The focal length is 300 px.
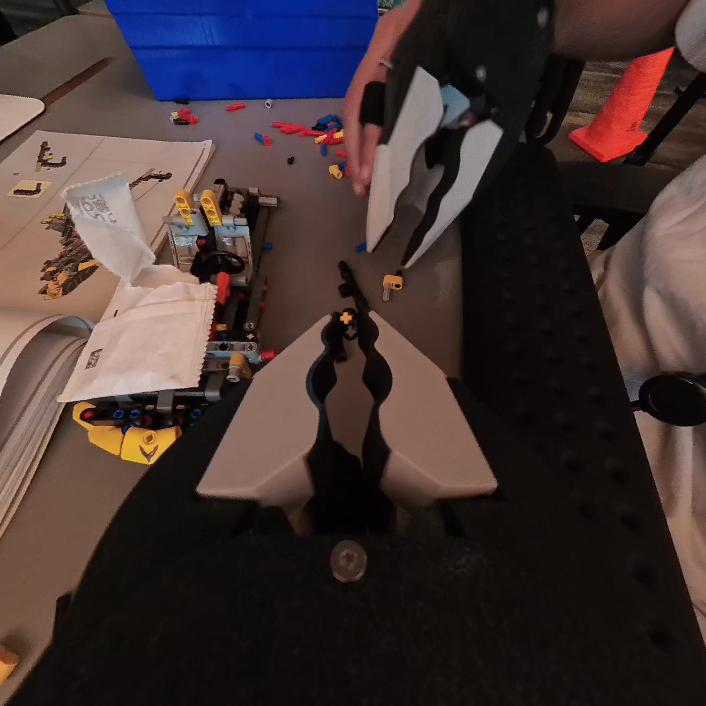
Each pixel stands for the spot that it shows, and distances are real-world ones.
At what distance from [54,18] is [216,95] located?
3513 mm

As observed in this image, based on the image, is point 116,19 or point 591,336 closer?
point 591,336

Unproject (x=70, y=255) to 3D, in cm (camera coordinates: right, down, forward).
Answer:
(-22.6, -7.8, 23.8)

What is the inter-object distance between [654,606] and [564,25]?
1.294 ft

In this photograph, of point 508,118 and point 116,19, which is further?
point 116,19

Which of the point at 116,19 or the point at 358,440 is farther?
the point at 116,19

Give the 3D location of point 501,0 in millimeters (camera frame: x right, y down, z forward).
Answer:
(78, -187, 159)

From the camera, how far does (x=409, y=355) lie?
0.11 metres

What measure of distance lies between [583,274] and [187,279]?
0.28m

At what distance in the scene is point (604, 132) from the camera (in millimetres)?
1575

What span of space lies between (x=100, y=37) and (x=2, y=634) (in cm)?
75.1

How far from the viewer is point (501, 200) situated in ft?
0.89

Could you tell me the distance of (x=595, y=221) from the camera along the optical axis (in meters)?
0.40

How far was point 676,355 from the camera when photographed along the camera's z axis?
0.20m

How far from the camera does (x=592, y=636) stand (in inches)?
1.68

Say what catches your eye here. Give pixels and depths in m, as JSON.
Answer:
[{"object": "blue bin", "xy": [247, 44], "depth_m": 0.341}, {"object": "torn white paper bag", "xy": [150, 331], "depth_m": 0.159}, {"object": "black perforated board", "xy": [537, 303], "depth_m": 0.214}, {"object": "open instruction booklet", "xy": [42, 211], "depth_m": 0.265}, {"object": "table", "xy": [313, 211], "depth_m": 0.286}, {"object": "partly built lego model", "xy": [224, 265], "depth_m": 0.199}]

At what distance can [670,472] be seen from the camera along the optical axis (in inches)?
7.27

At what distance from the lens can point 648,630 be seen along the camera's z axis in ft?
0.42
